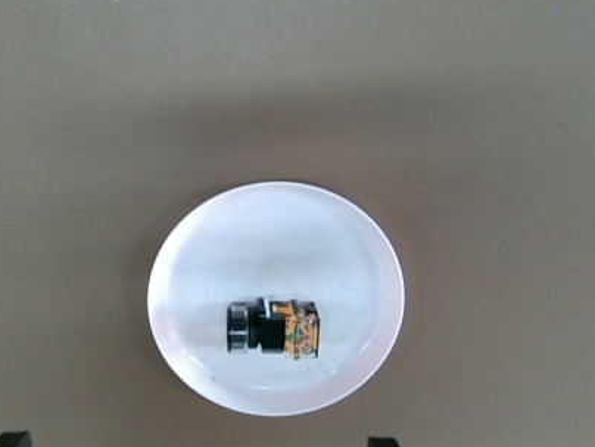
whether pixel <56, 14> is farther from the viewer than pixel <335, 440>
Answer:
no
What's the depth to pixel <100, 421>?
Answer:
It's 44.8 centimeters away.
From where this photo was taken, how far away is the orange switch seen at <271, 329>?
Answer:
About 40.2 centimeters from the camera.
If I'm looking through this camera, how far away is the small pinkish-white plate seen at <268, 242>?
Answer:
I'd say 41.3 centimeters.
